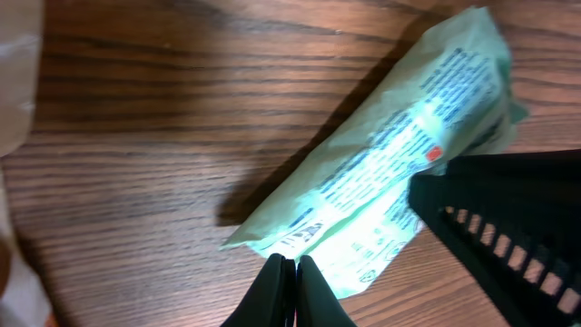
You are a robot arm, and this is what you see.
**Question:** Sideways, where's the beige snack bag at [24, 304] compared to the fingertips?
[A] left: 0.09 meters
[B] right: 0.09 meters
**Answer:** [A] left: 0.09 meters

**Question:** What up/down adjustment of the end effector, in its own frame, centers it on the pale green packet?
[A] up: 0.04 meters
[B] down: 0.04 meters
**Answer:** [A] up: 0.04 meters

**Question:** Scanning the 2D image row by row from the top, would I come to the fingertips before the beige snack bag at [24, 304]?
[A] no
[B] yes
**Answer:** [B] yes

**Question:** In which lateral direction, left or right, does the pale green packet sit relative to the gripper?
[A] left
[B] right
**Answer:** [B] right

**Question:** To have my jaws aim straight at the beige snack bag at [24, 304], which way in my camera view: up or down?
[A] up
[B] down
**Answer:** [B] down

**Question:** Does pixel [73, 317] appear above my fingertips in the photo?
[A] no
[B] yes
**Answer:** [A] no

